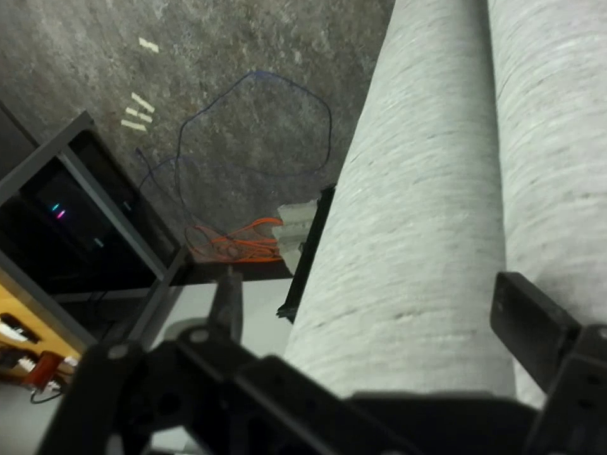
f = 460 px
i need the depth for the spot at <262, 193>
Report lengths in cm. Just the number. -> 216.3
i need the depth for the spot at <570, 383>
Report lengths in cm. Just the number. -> 9.3
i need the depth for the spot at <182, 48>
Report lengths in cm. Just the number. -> 176.6
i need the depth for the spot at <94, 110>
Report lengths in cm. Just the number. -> 210.8
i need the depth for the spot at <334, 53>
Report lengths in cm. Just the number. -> 161.9
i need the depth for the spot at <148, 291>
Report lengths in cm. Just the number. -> 250.1
